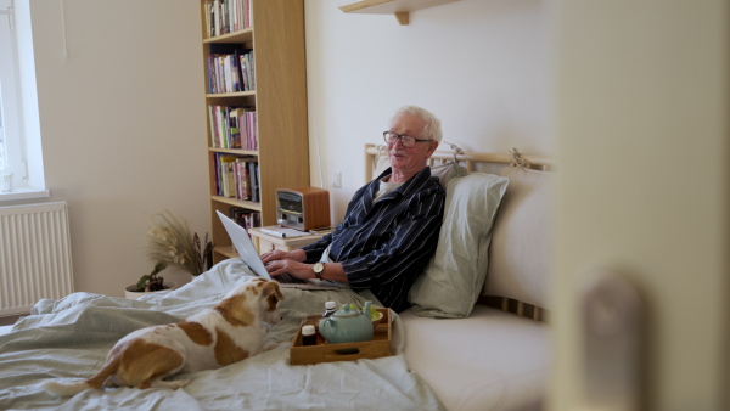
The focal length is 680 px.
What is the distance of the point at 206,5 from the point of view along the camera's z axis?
400 centimetres

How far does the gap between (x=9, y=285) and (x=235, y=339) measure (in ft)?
7.78

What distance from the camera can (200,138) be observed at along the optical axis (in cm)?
426

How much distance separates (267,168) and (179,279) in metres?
1.11

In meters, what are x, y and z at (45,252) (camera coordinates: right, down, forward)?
(-1.73, 0.25, 3.69)

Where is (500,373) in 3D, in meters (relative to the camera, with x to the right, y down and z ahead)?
(0.34, 0.42, 1.68)

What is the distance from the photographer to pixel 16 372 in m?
1.69

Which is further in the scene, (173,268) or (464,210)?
(173,268)

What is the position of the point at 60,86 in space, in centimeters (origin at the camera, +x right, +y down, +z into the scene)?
(-169, -66, 377)

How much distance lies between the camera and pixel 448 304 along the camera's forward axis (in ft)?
7.08

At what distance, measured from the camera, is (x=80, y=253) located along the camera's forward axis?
12.9 feet

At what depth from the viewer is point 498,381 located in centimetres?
165

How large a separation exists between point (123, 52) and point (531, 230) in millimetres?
2874

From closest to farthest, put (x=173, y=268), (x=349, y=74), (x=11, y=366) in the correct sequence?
(x=11, y=366), (x=349, y=74), (x=173, y=268)

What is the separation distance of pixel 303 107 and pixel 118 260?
4.78 ft

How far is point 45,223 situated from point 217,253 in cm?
99

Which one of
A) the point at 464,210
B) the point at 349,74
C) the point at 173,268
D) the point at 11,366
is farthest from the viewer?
the point at 173,268

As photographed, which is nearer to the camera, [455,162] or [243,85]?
[455,162]

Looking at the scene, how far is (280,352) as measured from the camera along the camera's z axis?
1.86 metres

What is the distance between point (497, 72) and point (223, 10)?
1965mm

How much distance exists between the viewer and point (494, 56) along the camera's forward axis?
2477 mm

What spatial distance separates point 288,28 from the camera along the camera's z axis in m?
3.60

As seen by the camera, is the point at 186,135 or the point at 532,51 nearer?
the point at 532,51
